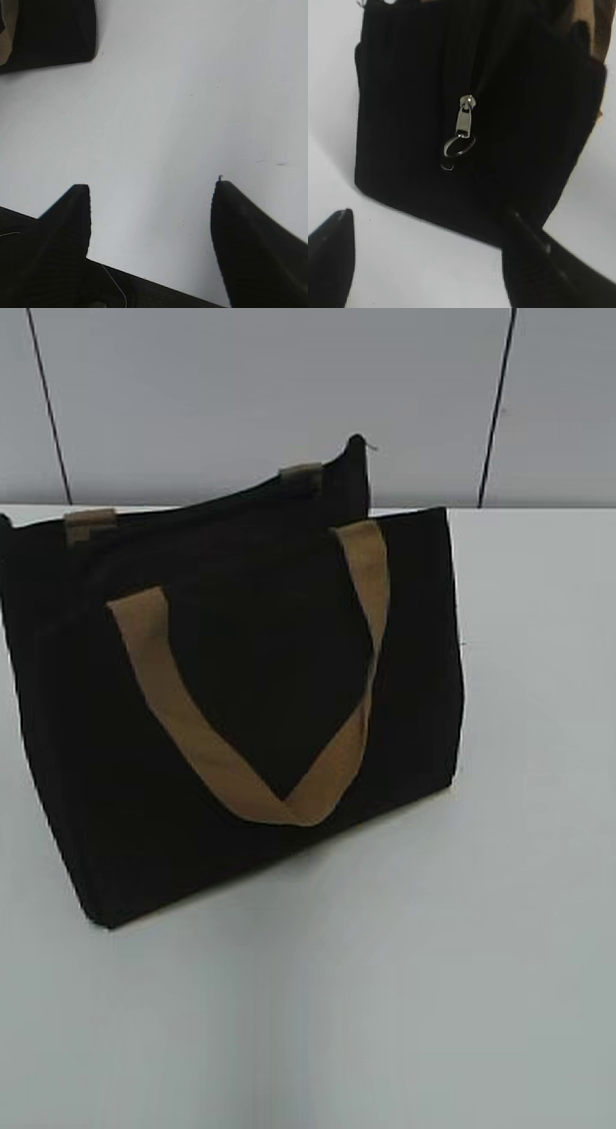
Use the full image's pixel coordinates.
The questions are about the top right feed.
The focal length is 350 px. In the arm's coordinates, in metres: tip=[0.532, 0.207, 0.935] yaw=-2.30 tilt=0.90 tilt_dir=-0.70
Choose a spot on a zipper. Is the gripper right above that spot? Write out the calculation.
Zipper: pixel (462, 126)
Spot straight below the gripper: (435, 297)
Gap right in the picture ≈ 0.020 m
Gap up in the picture ≈ 0.085 m
Picture right, in the arm's axes = (cos(yaw), sin(yaw)) = (cos(-2.30), sin(-2.30)) = (-0.666, -0.746)
Picture up, in the arm's axes = (-sin(yaw), cos(yaw)) = (0.746, -0.666)
Move = gap right · picture right + gap up · picture up = 0.020 · (-0.666, -0.746) + 0.085 · (0.746, -0.666) = (0.050, -0.072) m
Target = tip + move = (0.532, 0.207) + (0.050, -0.072) = (0.582, 0.135) m
Distance to move = √(0.050² + (-0.072)²) = 0.088 m
Lined up (within 0.02 m)? 0.088 ≥ 0.02, so no
